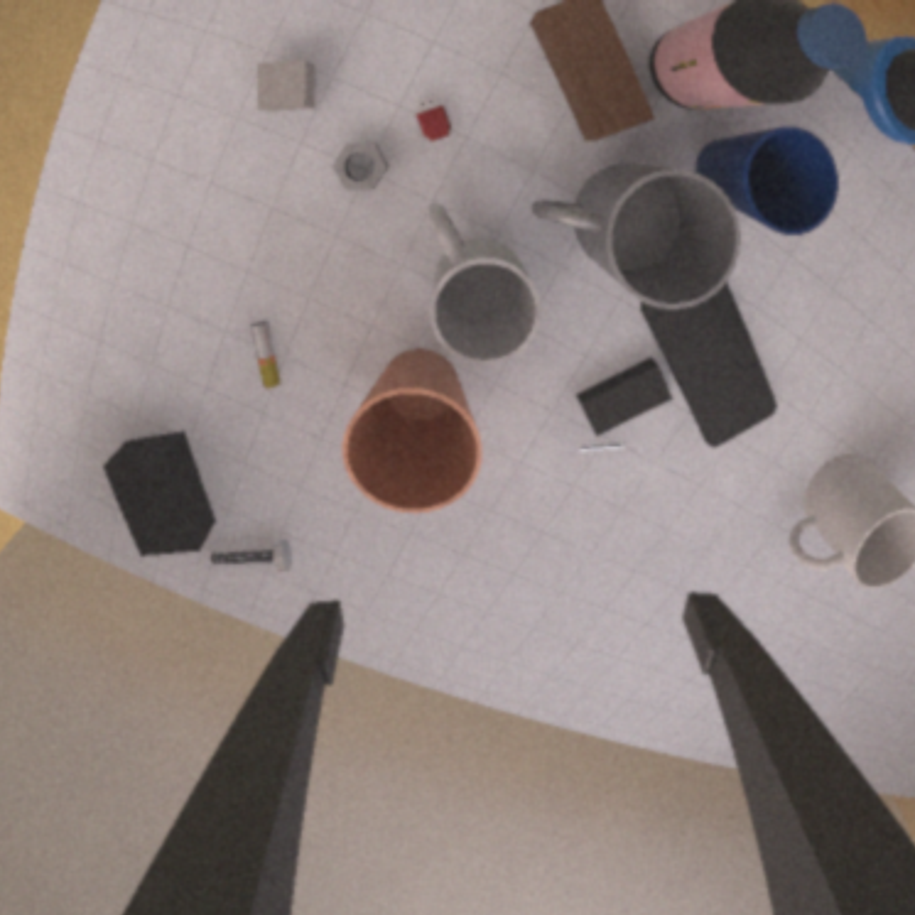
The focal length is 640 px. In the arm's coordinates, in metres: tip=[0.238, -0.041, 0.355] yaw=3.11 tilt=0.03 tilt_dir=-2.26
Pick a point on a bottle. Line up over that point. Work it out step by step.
Bottle: pixel (754, 52)
Spot straight below the gripper: (471, 277)
Gap right in the picture ~ 0.133 m
Gap up in the picture ~ 0.151 m
Picture right, in the arm's axes = (cos(yaw), sin(yaw)) = (cos(3.11), sin(3.11)) = (-1.000, 0.032)
Picture up, in the arm's axes = (-sin(yaw), cos(yaw)) = (-0.032, -1.000)
Move = gap right * picture right + gap up * picture up = 0.133 * (-1.000, 0.032) + 0.151 * (-0.032, -1.000) = (-0.138, -0.147) m
Goal = tip + move = (0.238, -0.041) + (-0.138, -0.147) = (0.100, -0.188) m
Distance to move = sqrt((-0.138)**2 + (-0.147)**2) = 0.202 m
Lined up before moving (within 0.02 m)? 0.202 >= 0.02, so no
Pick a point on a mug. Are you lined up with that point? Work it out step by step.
Mug: pixel (479, 298)
Spot straight below the gripper: (471, 277)
Gap right in the picture ~ 0.005 m
Gap up in the picture ~ -0.015 m
Picture right, in the arm's axes = (cos(yaw), sin(yaw)) = (cos(3.11), sin(3.11)) = (-1.000, 0.032)
Picture up, in the arm's axes = (-sin(yaw), cos(yaw)) = (-0.032, -1.000)
Move = gap right * picture right + gap up * picture up = 0.005 * (-1.000, 0.032) + (-0.015) * (-0.032, -1.000) = (-0.005, 0.015) m
Goal = tip + move = (0.238, -0.041) + (-0.005, 0.015) = (0.233, -0.026) m
Distance to move = sqrt((-0.005)**2 + 0.015**2) = 0.016 m
Lined up (within 0.02 m)? 0.016 < 0.02, so yes
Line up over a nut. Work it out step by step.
Nut: pixel (344, 165)
Spot straight below the gripper: (471, 277)
Gap right in the picture ~ -0.085 m
Gap up in the picture ~ 0.084 m
Picture right, in the arm's axes = (cos(yaw), sin(yaw)) = (cos(3.11), sin(3.11)) = (-1.000, 0.032)
Picture up, in the arm's axes = (-sin(yaw), cos(yaw)) = (-0.032, -1.000)
Move = gap right * picture right + gap up * picture up = -0.085 * (-1.000, 0.032) + 0.084 * (-0.032, -1.000) = (0.082, -0.087) m
Goal = tip + move = (0.238, -0.041) + (0.082, -0.087) = (0.320, -0.128) m
Distance to move = sqrt(0.082**2 + (-0.087)**2) = 0.120 m
Lined up before moving (within 0.02 m)? 0.120 >= 0.02, so no
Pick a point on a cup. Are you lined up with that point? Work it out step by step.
Cup: pixel (413, 437)
Spot straight below the gripper: (471, 277)
Gap right in the picture ~ -0.045 m
Gap up in the picture ~ -0.113 m
Picture right, in the arm's axes = (cos(yaw), sin(yaw)) = (cos(3.11), sin(3.11)) = (-1.000, 0.032)
Picture up, in the arm's axes = (-sin(yaw), cos(yaw)) = (-0.032, -1.000)
Move = gap right * picture right + gap up * picture up = -0.045 * (-1.000, 0.032) + (-0.113) * (-0.032, -1.000) = (0.049, 0.112) m
Goal = tip + move = (0.238, -0.041) + (0.049, 0.112) = (0.287, 0.071) m
Distance to move = sqrt(0.049**2 + 0.112**2) = 0.122 m
Lined up (within 0.02 m)? 0.122 >= 0.02, so no
